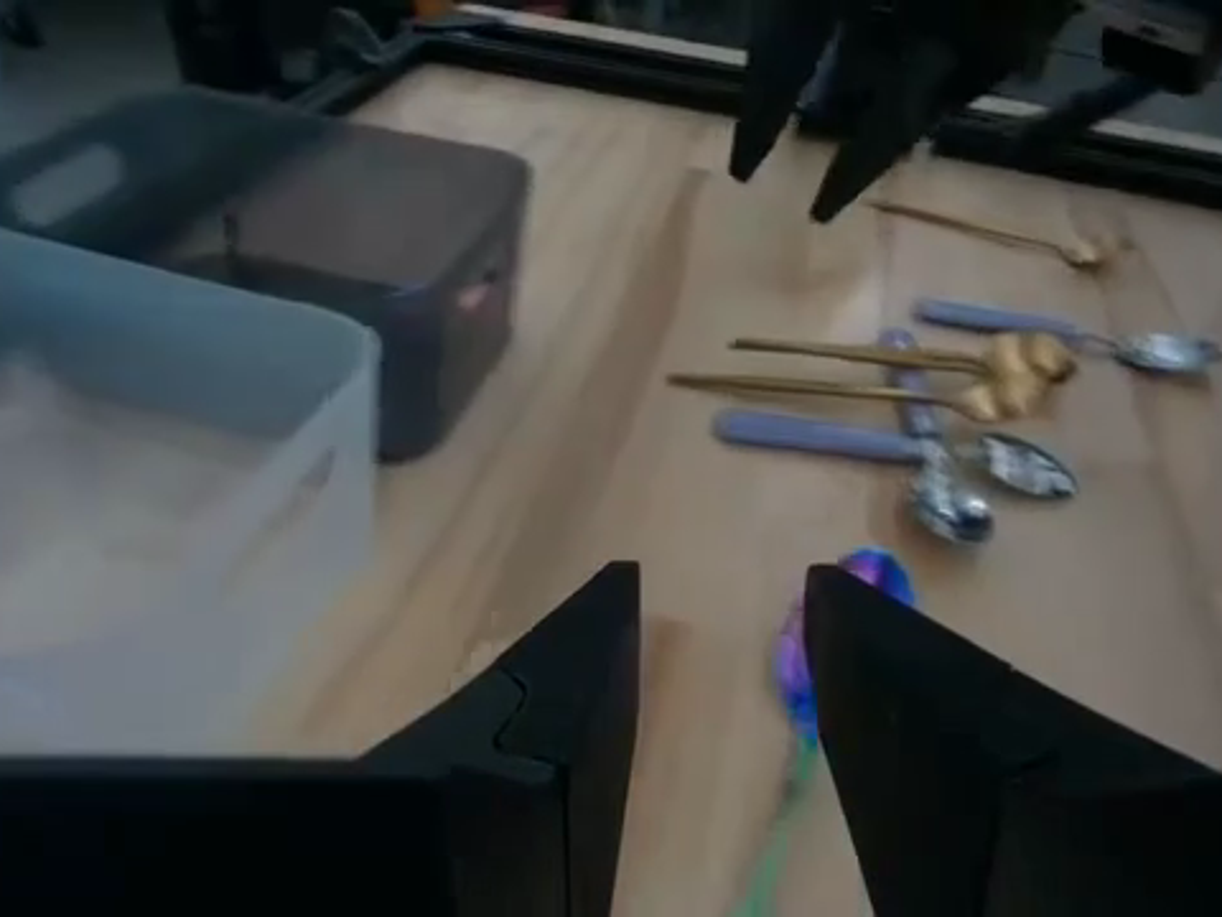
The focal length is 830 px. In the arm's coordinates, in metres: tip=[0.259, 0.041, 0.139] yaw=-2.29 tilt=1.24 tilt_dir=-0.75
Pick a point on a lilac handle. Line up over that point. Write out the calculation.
Lilac handle: at (747, 429)
Spot straight below the gripper: below the picture
Offset right in the picture ≈ 0.042 m
Offset up in the picture ≈ 0.223 m
Picture right, in the arm's axes = (cos(yaw), sin(yaw)) = (cos(-2.29), sin(-2.29)) = (-0.659, -0.752)
Picture up, in the arm's axes = (-sin(yaw), cos(yaw)) = (0.752, -0.659)
Move = offset right × picture right + offset up × picture up = 0.042 × (-0.659, -0.752) + 0.223 × (0.752, -0.659) = (0.140, -0.179) m
New position = tip + move = (0.259, 0.041) + (0.140, -0.179) = (0.399, -0.138) m
Length of the move = √(0.140² + (-0.179)²) = 0.227 m
Already lined up (within 0.02 m)? 0.227 ≥ 0.02, so no
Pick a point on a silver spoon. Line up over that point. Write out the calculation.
Silver spoon: at (1172, 355)
Spot straight below the gripper: below the picture
Offset right in the picture ≈ 0.286 m
Offset up in the picture ≈ 0.317 m
Picture right, in the arm's axes = (cos(yaw), sin(yaw)) = (cos(-2.29), sin(-2.29)) = (-0.659, -0.752)
Picture up, in the arm's axes = (-sin(yaw), cos(yaw)) = (0.752, -0.659)
Move = offset right × picture right + offset up × picture up = 0.286 × (-0.659, -0.752) + 0.317 × (0.752, -0.659) = (0.050, -0.424) m
New position = tip + move = (0.259, 0.041) + (0.050, -0.424) = (0.309, -0.383) m
Length of the move = √(0.050² + (-0.424)²) = 0.427 m
Already lined up (within 0.02 m)? 0.427 ≥ 0.02, so no
